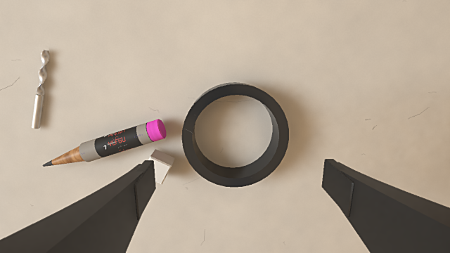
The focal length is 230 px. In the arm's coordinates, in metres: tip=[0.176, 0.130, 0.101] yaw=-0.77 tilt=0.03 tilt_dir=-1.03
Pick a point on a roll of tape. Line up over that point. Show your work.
Roll of tape: pixel (244, 171)
Going straight down, the gripper lands at: (227, 125)
Gap right in the picture ≈ 0.016 m
Gap up in the picture ≈ -0.043 m
Picture right, in the arm's axes = (cos(yaw), sin(yaw)) = (cos(-0.77), sin(-0.77)) = (0.718, -0.696)
Picture up, in the arm's axes = (-sin(yaw), cos(yaw)) = (0.696, 0.718)
Move = gap right · picture right + gap up · picture up = 0.016 · (0.718, -0.696) + (-0.043) · (0.696, 0.718) = (-0.018, -0.042) m
Goal = tip + move = (0.176, 0.130) + (-0.018, -0.042) = (0.158, 0.088) m
Distance to move = √((-0.018)² + (-0.042)²) = 0.046 m
Already lined up (within 0.02 m)? 0.046 ≥ 0.02, so no
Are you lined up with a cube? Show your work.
Cube: pixel (161, 164)
Going straight down, the gripper lands at: (227, 125)
Gap right in the picture ≈ -0.061 m
Gap up in the picture ≈ -0.031 m
Picture right, in the arm's axes = (cos(yaw), sin(yaw)) = (cos(-0.77), sin(-0.77)) = (0.718, -0.696)
Picture up, in the arm's axes = (-sin(yaw), cos(yaw)) = (0.696, 0.718)
Move = gap right · picture right + gap up · picture up = -0.061 · (0.718, -0.696) + (-0.031) · (0.696, 0.718) = (-0.065, 0.020) m
Goal = tip + move = (0.176, 0.130) + (-0.065, 0.020) = (0.111, 0.150) m
Distance to move = √((-0.065)² + 0.020²) = 0.068 m
Lined up (within 0.02 m)? 0.068 ≥ 0.02, so no
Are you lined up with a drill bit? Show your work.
Drill bit: pixel (40, 91)
Going straight down, the gripper lands at: (227, 125)
Gap right in the picture ≈ -0.166 m
Gap up in the picture ≈ 0.033 m
Picture right, in the arm's axes = (cos(yaw), sin(yaw)) = (cos(-0.77), sin(-0.77)) = (0.718, -0.696)
Picture up, in the arm's axes = (-sin(yaw), cos(yaw)) = (0.696, 0.718)
Move = gap right · picture right + gap up · picture up = -0.166 · (0.718, -0.696) + 0.033 · (0.696, 0.718) = (-0.096, 0.139) m
Goal = tip + move = (0.176, 0.130) + (-0.096, 0.139) = (0.080, 0.269) m
Distance to move = √((-0.096)² + 0.139²) = 0.169 m
Lined up (within 0.02 m)? 0.169 ≥ 0.02, so no
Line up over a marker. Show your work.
Marker: pixel (113, 143)
Going straight down, the gripper lands at: (227, 125)
Gap right in the picture ≈ -0.101 m
Gap up in the picture ≈ -0.012 m
Picture right, in the arm's axes = (cos(yaw), sin(yaw)) = (cos(-0.77), sin(-0.77)) = (0.718, -0.696)
Picture up, in the arm's axes = (-sin(yaw), cos(yaw)) = (0.696, 0.718)
Move = gap right · picture right + gap up · picture up = -0.101 · (0.718, -0.696) + (-0.012) · (0.696, 0.718) = (-0.081, 0.062) m
Goal = tip + move = (0.176, 0.130) + (-0.081, 0.062) = (0.095, 0.192) m
Distance to move = √((-0.081)² + 0.062²) = 0.102 m
Already lined up (within 0.02 m)? 0.102 ≥ 0.02, so no
